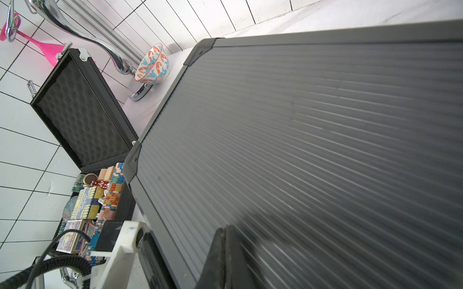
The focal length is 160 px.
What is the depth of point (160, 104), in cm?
21.6
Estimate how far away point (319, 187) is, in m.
0.088
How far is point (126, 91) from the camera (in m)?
0.632
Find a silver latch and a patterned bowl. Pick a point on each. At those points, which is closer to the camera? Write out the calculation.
Silver latch: pixel (84, 55), depth ≈ 31.1 cm
Patterned bowl: pixel (153, 70), depth ≈ 46.8 cm
Depths: 31.1 < 46.8
Closer to the camera: silver latch
